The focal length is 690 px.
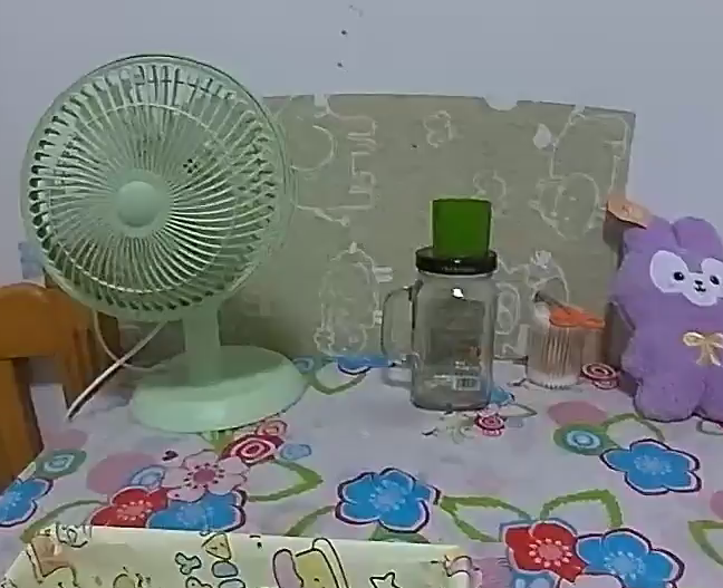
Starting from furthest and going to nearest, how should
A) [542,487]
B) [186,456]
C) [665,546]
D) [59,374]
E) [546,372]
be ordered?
1. [59,374]
2. [546,372]
3. [186,456]
4. [542,487]
5. [665,546]

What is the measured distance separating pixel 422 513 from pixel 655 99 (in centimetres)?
49.4

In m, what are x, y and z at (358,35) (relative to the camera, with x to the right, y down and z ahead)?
(-0.010, -0.269, 0.674)

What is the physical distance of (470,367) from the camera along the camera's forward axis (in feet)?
1.978

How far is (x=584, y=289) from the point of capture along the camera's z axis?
2.360 feet

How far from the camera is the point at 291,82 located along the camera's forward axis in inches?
27.23

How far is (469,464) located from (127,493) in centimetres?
26.8

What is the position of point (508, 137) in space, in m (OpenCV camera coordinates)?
(0.145, -0.166, 0.689)

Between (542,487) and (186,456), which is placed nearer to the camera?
(542,487)

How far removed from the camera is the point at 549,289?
72.3 centimetres

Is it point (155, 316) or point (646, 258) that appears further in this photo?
point (646, 258)

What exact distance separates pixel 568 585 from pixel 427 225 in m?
0.432

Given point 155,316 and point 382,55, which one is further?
point 382,55

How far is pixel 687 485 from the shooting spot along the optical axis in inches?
18.56

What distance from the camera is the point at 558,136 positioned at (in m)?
0.682

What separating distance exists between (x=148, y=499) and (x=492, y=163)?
461 millimetres

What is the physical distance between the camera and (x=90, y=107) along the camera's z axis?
485 millimetres

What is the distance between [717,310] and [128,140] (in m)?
0.533

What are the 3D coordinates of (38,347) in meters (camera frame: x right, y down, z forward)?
(-0.378, 0.042, 0.743)

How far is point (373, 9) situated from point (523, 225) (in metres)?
0.278

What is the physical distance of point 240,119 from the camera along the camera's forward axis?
1.633 ft

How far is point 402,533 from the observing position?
429mm

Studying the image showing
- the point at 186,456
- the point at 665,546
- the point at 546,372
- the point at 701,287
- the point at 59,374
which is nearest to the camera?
the point at 665,546
